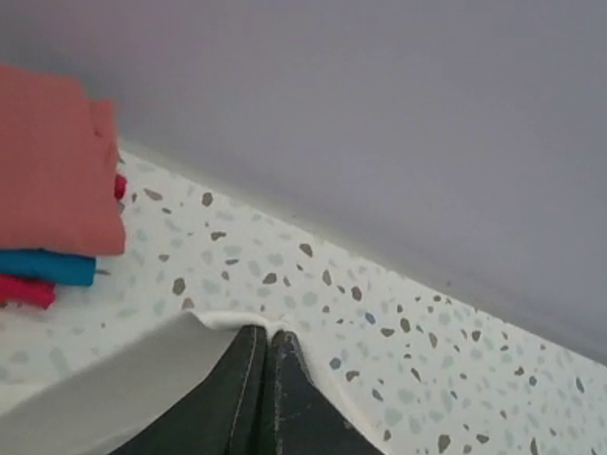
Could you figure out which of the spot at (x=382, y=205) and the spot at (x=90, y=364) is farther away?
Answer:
spot at (x=382, y=205)
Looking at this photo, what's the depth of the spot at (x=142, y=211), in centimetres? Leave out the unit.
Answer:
62.4
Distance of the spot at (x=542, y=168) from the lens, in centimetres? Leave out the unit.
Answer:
64.4
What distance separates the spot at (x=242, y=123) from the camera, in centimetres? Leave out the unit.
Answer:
65.1
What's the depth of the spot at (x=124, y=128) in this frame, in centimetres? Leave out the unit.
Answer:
66.8
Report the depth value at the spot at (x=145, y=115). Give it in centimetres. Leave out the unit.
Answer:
66.1
